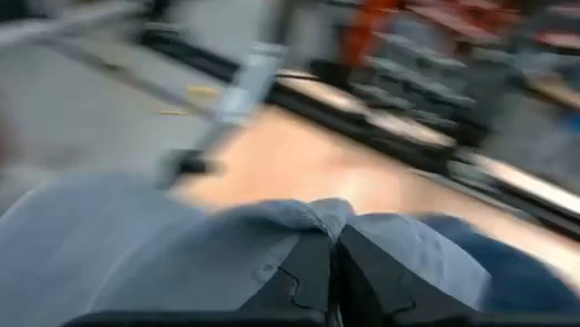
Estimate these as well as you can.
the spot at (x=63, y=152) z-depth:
149.9 cm
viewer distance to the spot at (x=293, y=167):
53.0 cm
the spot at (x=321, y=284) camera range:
6.7 cm
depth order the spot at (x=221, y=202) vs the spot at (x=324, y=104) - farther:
The spot at (x=324, y=104)
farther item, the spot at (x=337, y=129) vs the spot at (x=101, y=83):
The spot at (x=101, y=83)
